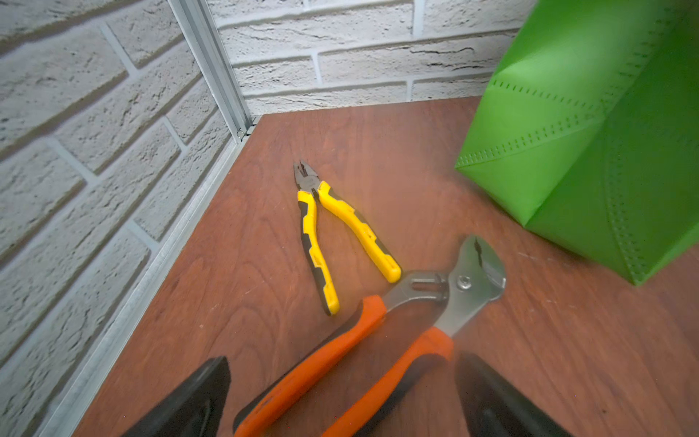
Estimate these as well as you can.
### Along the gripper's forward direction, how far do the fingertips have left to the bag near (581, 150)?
9.4cm.

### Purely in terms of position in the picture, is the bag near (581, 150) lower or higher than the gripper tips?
Higher.

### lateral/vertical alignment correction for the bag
14.9cm to the right / 5.8cm up.

